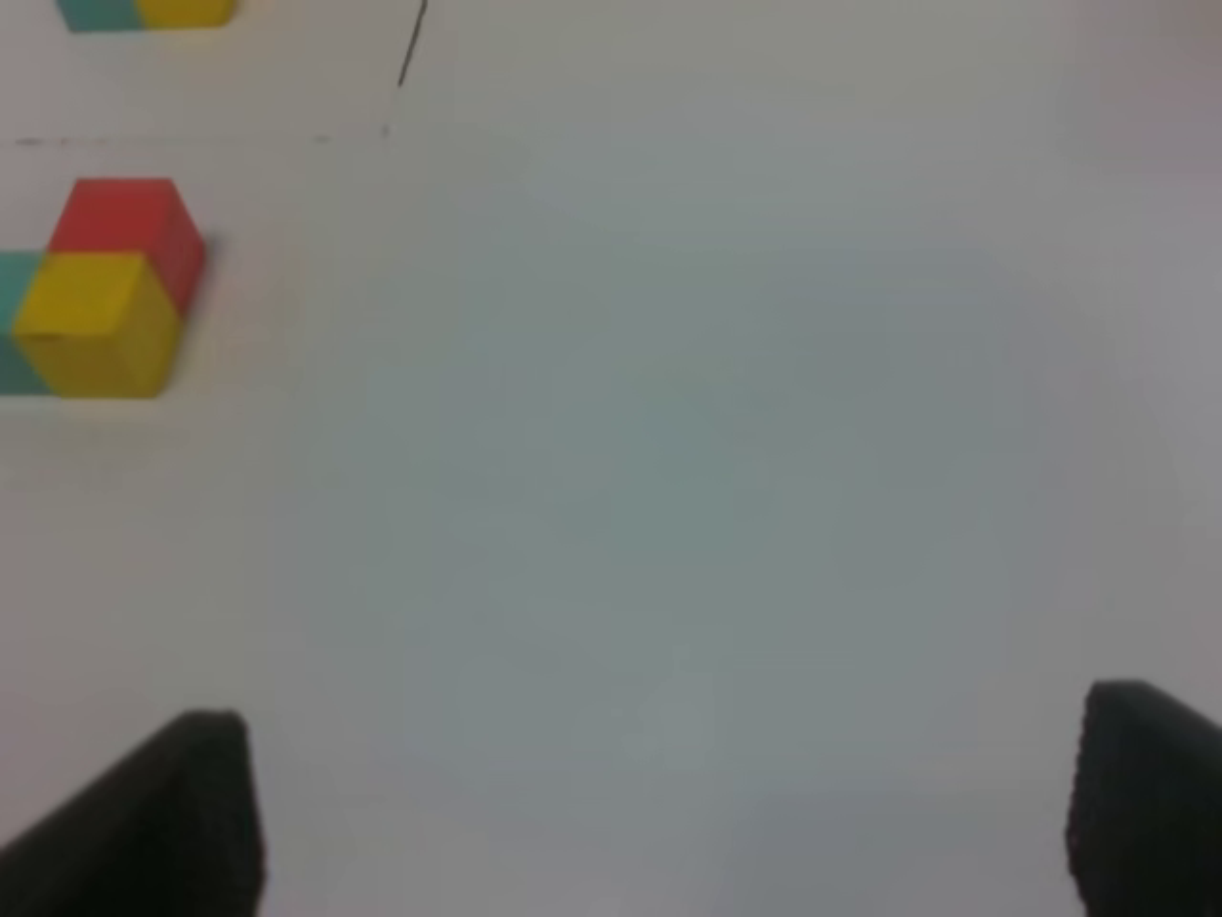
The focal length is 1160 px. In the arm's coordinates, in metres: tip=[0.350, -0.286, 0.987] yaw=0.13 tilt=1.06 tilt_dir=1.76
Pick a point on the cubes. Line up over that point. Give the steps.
Cubes: pixel (105, 306)
Going straight down, the gripper lands: below the picture
Offset right in the picture ≈ -0.198 m
Offset up in the picture ≈ 0.262 m
Picture right, in the arm's axes = (cos(yaw), sin(yaw)) = (cos(0.13), sin(0.13)) = (0.992, 0.130)
Picture up, in the arm's axes = (-sin(yaw), cos(yaw)) = (-0.130, 0.992)
Move = offset right * picture right + offset up * picture up = -0.198 * (0.992, 0.130) + 0.262 * (-0.130, 0.992) = (-0.230, 0.234) m
New position = tip + move = (0.350, -0.286) + (-0.230, 0.234) = (0.120, -0.052) m
Distance to move = sqrt((-0.230)^2 + 0.234^2) = 0.328 m
Already lined up (within 0.02 m)? 0.328 >= 0.02, so no
